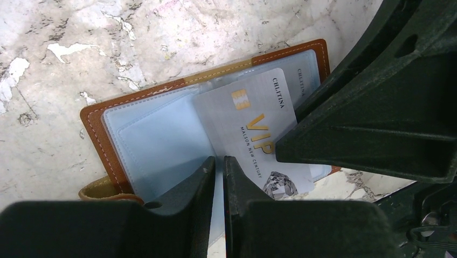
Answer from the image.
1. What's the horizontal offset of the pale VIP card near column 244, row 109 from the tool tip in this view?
16 millimetres right
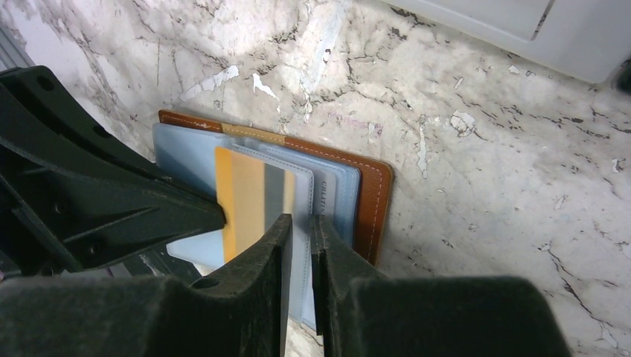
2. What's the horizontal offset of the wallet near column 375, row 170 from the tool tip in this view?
30 millimetres right
